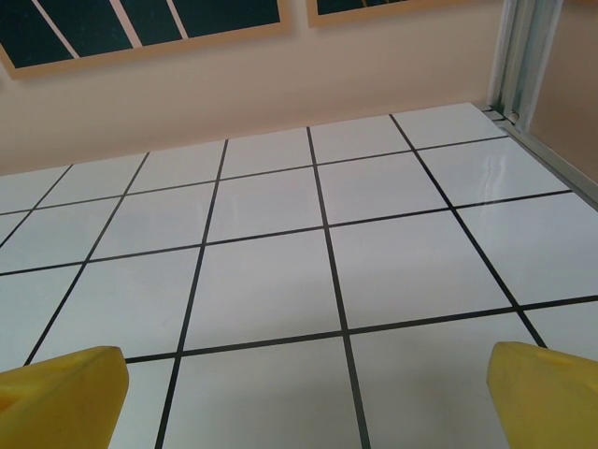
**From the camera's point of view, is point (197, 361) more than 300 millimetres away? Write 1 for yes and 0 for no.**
0

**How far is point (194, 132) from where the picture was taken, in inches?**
18.5 inches.

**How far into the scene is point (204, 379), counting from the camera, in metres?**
0.204 metres.

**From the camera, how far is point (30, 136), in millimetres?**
461 millimetres.

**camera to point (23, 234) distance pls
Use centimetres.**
34.9 centimetres.

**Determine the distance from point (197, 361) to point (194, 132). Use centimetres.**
33.2 centimetres.

